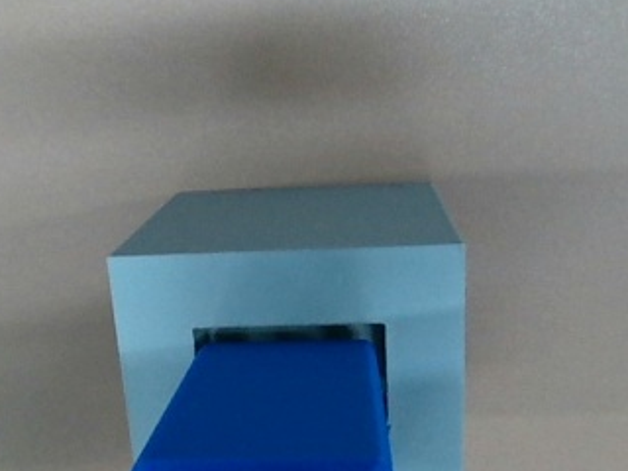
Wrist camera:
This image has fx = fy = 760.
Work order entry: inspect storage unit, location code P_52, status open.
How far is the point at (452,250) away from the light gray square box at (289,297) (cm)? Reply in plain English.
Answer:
Close to 4.3 centimeters.
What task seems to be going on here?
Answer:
Possibly inserting or removing a blue block
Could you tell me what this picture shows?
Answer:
A bright blue block-like object sits in front of or partly inside a rectangular opening in a light blue-gray box, against a plain beige-gray surface.
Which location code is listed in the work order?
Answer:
The location code listed is P_52.
